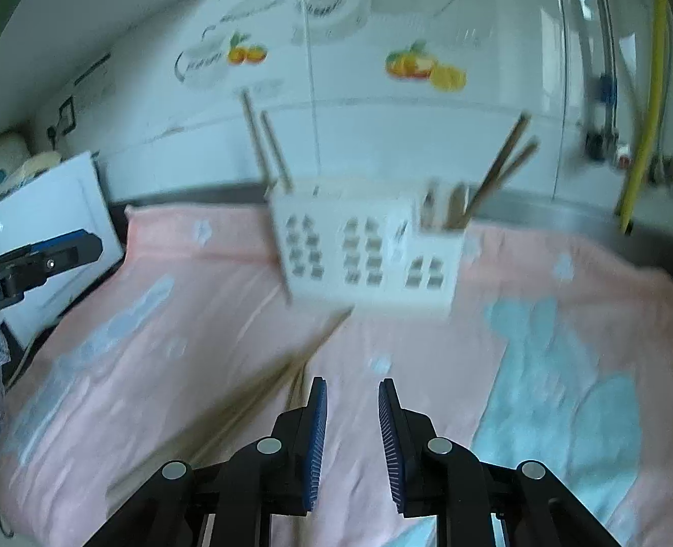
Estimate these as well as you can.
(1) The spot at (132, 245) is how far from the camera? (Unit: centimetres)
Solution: roughly 53 cm
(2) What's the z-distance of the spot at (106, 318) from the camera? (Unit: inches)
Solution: roughly 15 in
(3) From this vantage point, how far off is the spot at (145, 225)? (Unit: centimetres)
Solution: roughly 50 cm
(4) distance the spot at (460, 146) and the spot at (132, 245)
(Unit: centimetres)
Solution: roughly 60 cm
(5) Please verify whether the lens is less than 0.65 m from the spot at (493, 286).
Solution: yes
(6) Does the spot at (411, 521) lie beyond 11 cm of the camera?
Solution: yes
